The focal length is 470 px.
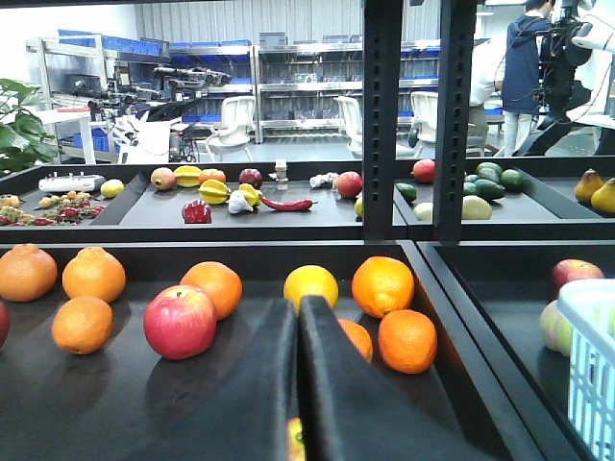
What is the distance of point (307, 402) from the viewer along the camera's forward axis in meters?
0.101

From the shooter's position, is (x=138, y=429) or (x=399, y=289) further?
(x=399, y=289)

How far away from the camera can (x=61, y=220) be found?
1.227 m

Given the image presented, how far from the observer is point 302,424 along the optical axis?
0.378 ft

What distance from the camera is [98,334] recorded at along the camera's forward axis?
0.642 metres

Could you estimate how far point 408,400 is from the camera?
0.549m

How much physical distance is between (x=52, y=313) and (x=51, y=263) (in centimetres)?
10.0

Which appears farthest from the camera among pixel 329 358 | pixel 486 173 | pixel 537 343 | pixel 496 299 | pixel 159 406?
pixel 486 173

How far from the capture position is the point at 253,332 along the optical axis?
70.4 centimetres

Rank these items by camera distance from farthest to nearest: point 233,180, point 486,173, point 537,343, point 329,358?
1. point 233,180
2. point 486,173
3. point 537,343
4. point 329,358

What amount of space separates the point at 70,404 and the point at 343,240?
1.654 feet

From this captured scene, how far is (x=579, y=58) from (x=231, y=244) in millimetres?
2257

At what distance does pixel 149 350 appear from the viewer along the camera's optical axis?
66.5 centimetres

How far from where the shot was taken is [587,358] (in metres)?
0.433

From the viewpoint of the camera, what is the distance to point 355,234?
95.6 centimetres

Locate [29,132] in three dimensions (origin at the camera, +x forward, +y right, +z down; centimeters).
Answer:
(246.2, -134.9, -40.6)

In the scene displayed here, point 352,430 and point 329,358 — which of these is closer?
point 352,430

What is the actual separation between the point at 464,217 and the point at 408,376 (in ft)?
1.954

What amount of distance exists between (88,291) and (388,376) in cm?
47.8

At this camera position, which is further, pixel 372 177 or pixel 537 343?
pixel 372 177

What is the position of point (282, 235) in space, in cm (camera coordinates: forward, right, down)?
(97.0, -2.1, 5.1)

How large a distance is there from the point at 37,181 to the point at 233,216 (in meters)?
0.813

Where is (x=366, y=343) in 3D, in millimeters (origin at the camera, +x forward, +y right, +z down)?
(569, 88, 158)
